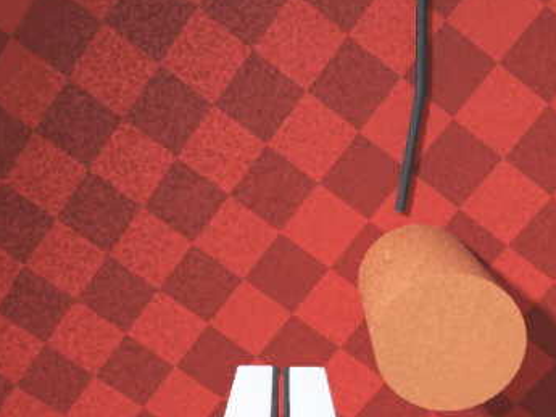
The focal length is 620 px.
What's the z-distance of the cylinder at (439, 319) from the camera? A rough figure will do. 7 inches
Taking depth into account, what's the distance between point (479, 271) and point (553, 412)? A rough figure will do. 4 inches
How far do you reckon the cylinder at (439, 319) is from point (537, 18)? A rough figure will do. 4 inches
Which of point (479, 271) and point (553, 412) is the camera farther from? Point (553, 412)
